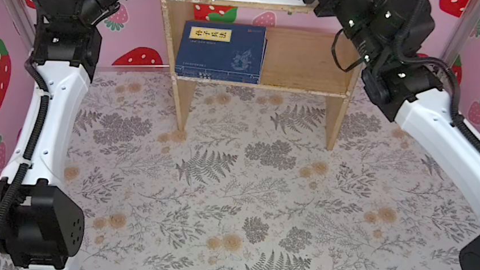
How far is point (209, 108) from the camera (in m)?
1.15
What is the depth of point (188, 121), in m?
1.12
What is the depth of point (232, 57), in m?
0.91
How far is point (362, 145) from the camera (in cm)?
107.1
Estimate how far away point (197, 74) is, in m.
0.90
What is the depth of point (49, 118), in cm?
52.9
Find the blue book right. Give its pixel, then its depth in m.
(229, 52), 0.914 m
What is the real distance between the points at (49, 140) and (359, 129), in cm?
82.7
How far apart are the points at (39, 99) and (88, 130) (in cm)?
57.9
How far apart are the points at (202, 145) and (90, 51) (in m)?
0.52
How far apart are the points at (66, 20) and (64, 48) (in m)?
0.05
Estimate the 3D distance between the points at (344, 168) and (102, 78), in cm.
72.3
